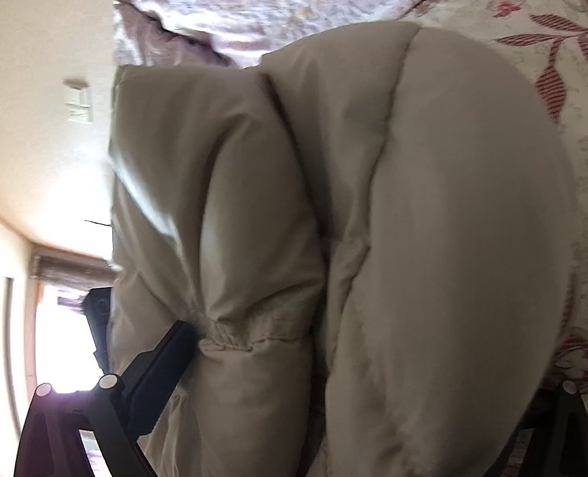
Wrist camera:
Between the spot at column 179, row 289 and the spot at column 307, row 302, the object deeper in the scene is the spot at column 179, row 289.
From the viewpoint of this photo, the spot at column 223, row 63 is 32.6 cm away.
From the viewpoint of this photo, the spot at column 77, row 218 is 105.7 cm away.
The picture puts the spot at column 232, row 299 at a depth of 7.9 cm.
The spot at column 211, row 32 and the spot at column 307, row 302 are 35.2 cm apart.
